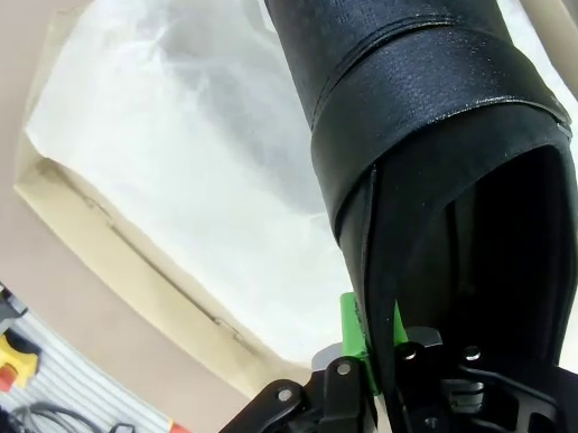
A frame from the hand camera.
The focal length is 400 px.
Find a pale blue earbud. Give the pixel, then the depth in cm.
Not in this picture

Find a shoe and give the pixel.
<411, 102>

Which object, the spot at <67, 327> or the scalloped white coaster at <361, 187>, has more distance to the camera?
Scalloped white coaster not visible

